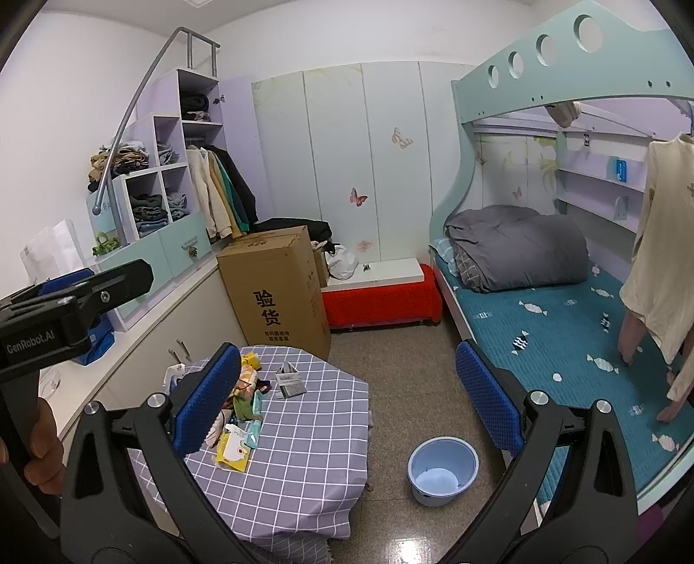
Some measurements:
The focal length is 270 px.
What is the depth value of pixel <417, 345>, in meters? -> I'd say 1.655m.
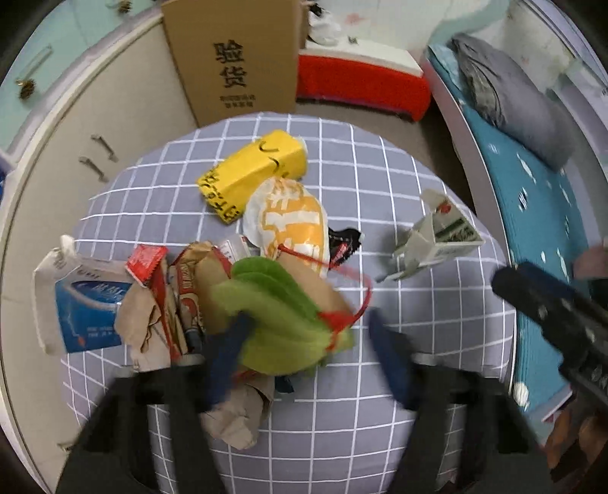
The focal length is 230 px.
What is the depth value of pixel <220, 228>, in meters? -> I'd say 0.211m.
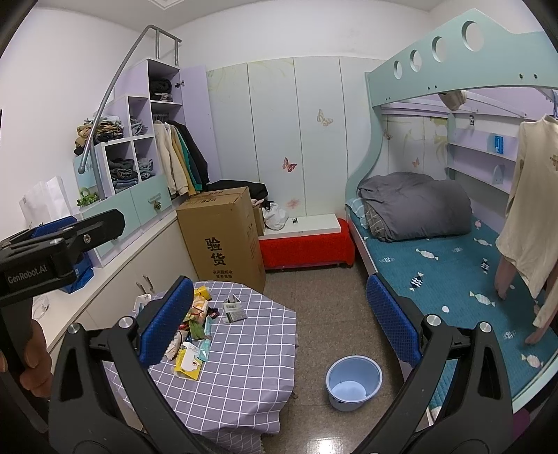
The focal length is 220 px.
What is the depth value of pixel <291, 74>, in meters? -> I'd say 1.547m.
